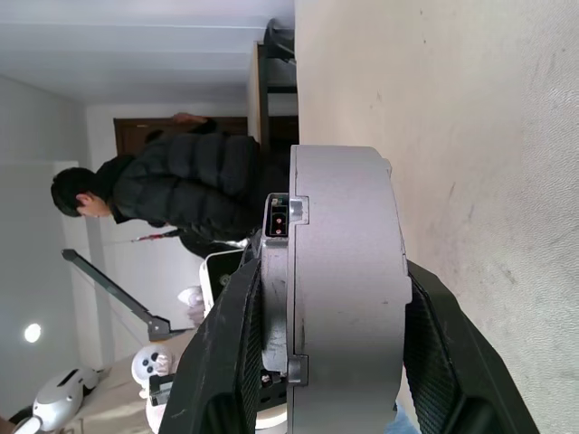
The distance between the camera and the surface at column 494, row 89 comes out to 16.5 centimetres.
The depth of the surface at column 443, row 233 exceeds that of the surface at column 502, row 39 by 5.5 centimetres.
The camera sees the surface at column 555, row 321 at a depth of 13.9 centimetres.
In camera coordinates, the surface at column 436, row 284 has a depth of 7.7 centimetres.
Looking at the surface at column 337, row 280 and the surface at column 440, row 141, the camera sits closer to the surface at column 337, row 280.
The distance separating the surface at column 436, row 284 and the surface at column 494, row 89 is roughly 13.3 centimetres.
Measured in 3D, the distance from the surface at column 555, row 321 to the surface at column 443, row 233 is 8.1 centimetres.
